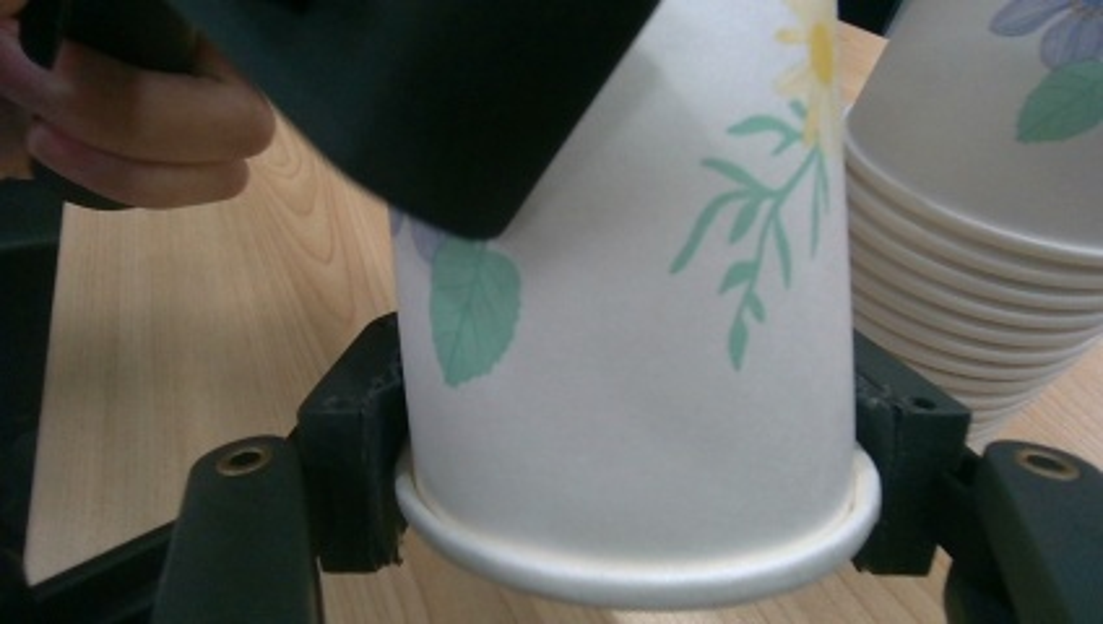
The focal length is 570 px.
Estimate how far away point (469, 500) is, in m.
0.060
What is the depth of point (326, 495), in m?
0.068
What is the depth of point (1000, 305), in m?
0.112
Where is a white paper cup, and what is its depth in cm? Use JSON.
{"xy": [638, 474], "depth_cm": 5.4}
